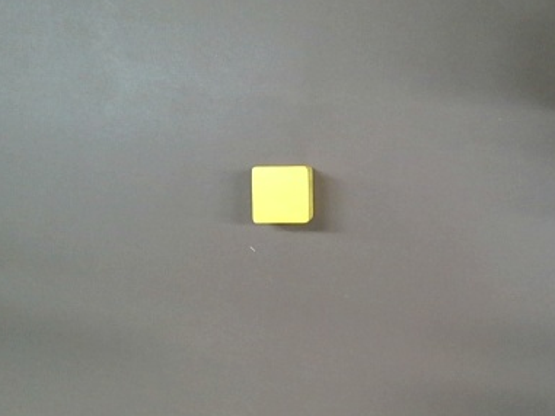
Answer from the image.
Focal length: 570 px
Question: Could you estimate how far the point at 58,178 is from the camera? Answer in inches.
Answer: The point at 58,178 sits about 22.9 in away.

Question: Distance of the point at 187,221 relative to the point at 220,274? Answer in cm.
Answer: Estimated: 6.0 cm.

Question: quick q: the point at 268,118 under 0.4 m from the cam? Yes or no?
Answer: No

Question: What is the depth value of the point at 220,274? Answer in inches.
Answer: I'd say 22.0 in.

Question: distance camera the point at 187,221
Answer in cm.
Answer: Approximately 56.3 cm.

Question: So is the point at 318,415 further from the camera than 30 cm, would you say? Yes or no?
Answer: Yes

